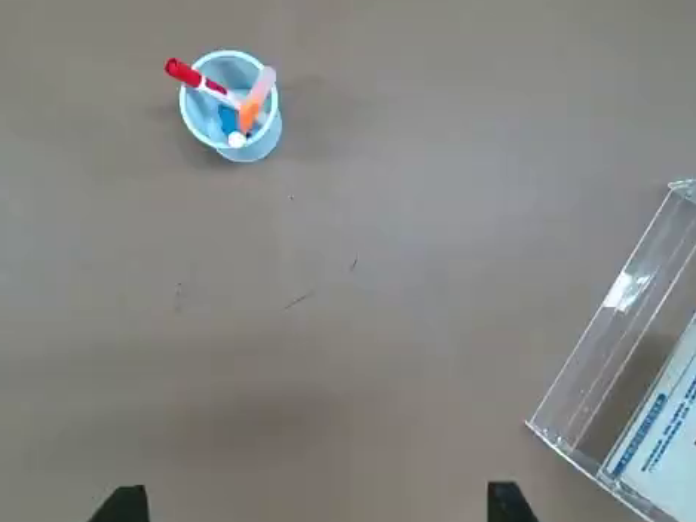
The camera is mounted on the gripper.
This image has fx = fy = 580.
At what distance from the camera does pixel (204, 117) appear?

Roughly 57.4 centimetres from the viewpoint.

how far away is pixel (634, 350) from the camera in this shot

Close to 63.4 centimetres.

How far does pixel (552, 361) lie from the point of view of this shot?

Pixel (552, 361) sits about 63.7 centimetres away.

what depth is pixel (463, 349) at

I'd estimate 63.7 centimetres.

Please tell me the depth of pixel (456, 134) as seen from the camera.

The camera is 63.4 centimetres from pixel (456, 134).

